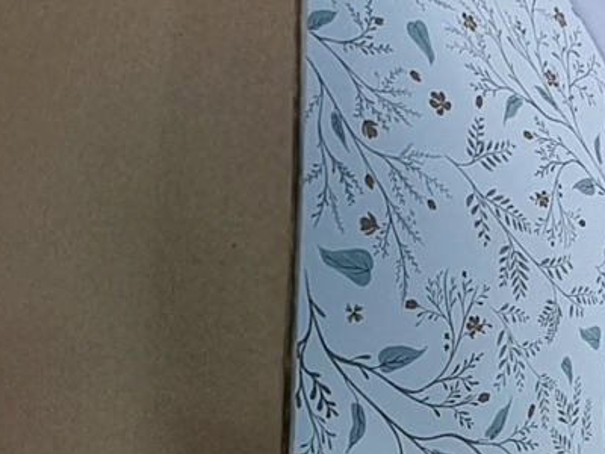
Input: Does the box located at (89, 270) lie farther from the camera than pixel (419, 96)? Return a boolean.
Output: False
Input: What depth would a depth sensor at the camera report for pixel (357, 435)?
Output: Around 10.5 inches.
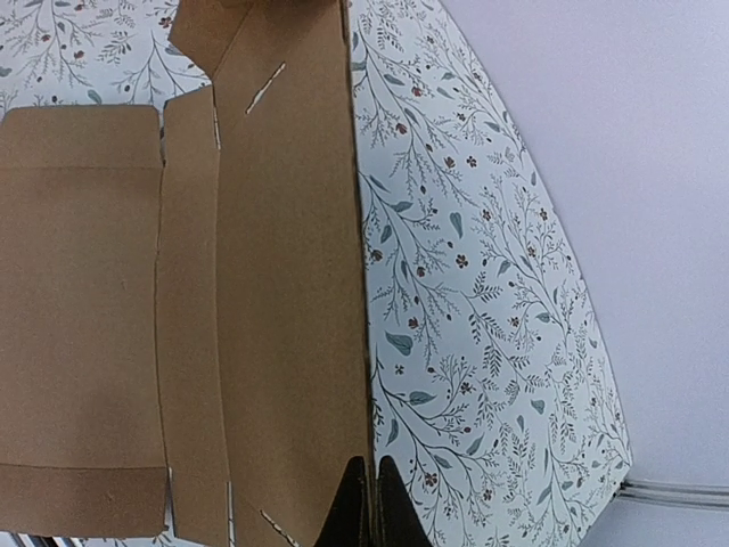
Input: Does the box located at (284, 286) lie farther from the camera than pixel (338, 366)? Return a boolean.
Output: True
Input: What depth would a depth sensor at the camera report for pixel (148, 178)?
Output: Around 10.9 inches.
